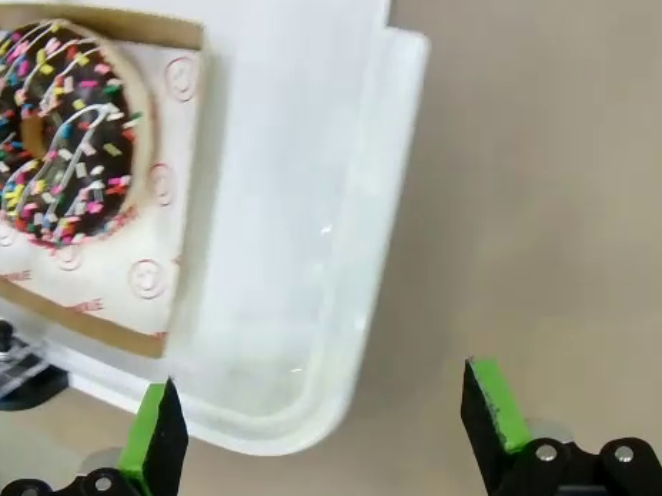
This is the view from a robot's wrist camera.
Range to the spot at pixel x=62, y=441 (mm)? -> I'd estimate 278 mm.
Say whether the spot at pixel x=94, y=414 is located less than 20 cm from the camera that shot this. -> no
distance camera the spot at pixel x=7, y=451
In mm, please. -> The depth is 300 mm.
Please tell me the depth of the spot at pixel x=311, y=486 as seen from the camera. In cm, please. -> 24.5 cm or so.
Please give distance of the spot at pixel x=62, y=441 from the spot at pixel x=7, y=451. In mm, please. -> The distance is about 71 mm.
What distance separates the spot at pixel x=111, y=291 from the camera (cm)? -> Approximately 21.8 cm.
